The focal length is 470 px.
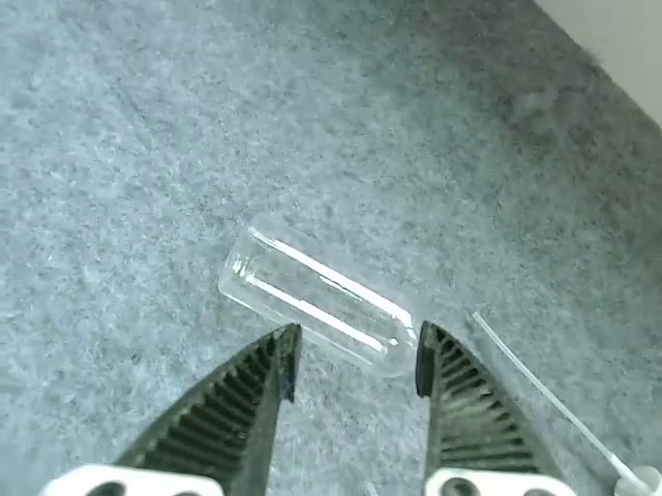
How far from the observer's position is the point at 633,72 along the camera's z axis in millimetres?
332

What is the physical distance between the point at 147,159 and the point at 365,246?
0.125 meters

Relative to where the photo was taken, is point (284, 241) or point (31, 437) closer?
point (31, 437)

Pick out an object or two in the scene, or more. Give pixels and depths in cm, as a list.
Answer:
- long thin tube (543, 389): 24.1 cm

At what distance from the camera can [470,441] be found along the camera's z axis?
3.42 inches

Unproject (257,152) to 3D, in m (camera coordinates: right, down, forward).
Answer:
(-0.049, -0.054, 0.263)

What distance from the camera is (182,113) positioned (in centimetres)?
26.3

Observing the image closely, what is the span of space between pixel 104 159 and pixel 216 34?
107 millimetres

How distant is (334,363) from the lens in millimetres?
226

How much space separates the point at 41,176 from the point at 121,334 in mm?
93

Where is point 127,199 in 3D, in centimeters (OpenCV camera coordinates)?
(-10.9, -2.5, 23.8)

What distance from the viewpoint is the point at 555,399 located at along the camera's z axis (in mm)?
241

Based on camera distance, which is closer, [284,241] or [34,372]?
[34,372]

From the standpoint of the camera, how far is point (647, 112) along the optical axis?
0.337 m

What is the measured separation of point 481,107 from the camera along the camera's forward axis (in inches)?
12.14

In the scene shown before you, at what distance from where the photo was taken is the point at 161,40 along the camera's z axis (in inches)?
10.99

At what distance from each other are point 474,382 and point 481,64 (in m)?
0.279

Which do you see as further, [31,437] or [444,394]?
[31,437]
